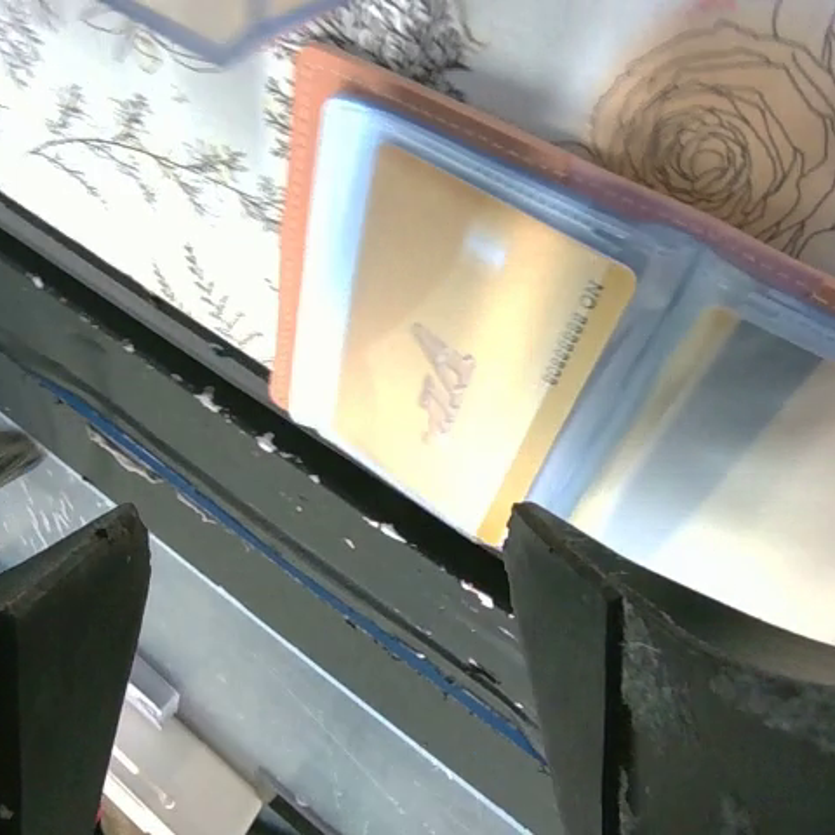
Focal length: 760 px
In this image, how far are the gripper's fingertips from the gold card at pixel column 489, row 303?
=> roughly 0.053 meters
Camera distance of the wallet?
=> roughly 0.144 meters
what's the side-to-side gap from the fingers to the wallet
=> right by 0.044 meters
